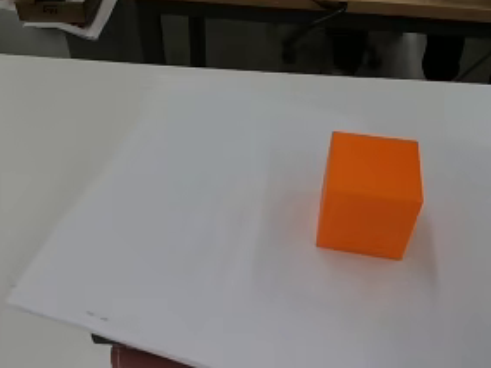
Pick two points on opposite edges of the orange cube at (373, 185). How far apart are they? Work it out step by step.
True size: about 7.1 cm
Endpoints: (364, 255), (380, 137)
Size in the image = sqrt((380 - 364)^2 + (255 - 137)^2) = 119 px
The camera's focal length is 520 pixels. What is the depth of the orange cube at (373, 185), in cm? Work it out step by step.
Depth = focal length * true size / size in the image = 520 * 7.1 / 119 = 31.0 cm
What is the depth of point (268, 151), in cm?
38.3
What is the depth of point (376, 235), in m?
0.302
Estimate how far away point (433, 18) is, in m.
1.175
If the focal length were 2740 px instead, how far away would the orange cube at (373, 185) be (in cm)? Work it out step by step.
Depth = focal length * true size / size in the image = 2740 * 7.1 / 119 = 163.5 cm
